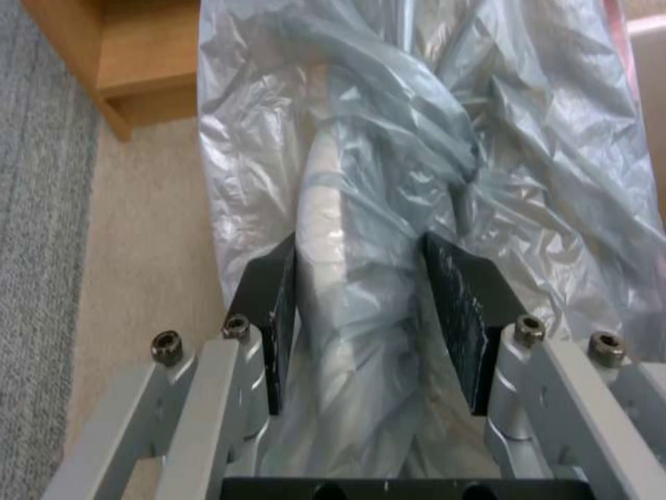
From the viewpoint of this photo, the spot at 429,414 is 140 millimeters away.
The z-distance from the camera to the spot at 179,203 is 415 millimeters.
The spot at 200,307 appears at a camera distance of 379 millimeters.
